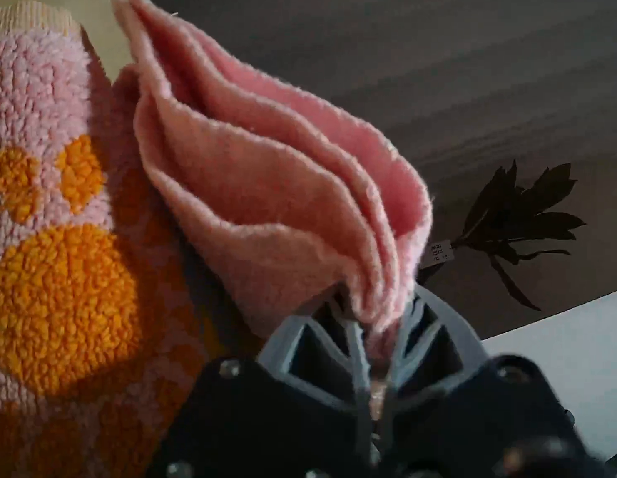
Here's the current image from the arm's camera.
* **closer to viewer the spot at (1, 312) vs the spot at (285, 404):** the spot at (285, 404)
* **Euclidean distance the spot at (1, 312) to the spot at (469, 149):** 141.6 cm
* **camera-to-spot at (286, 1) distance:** 80.0 cm
